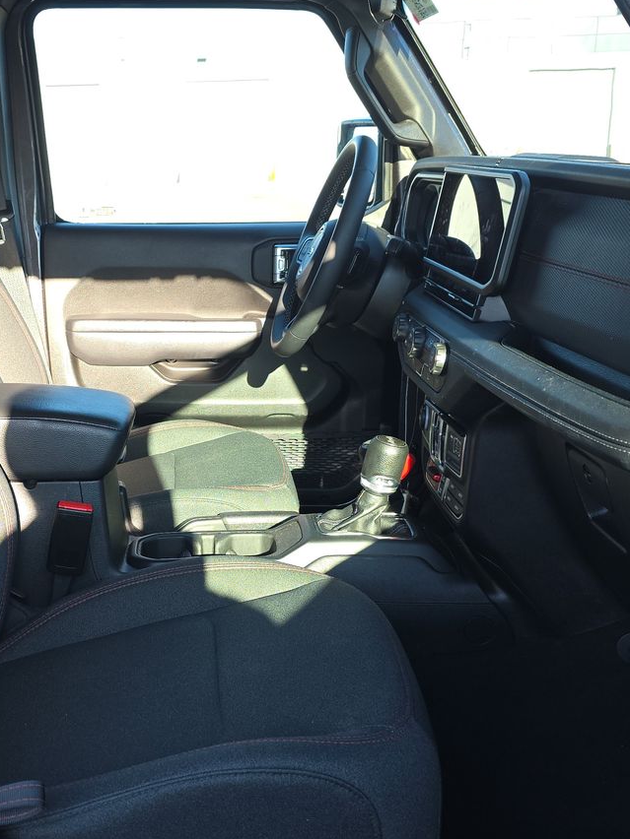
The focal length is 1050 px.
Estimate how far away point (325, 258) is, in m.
1.714
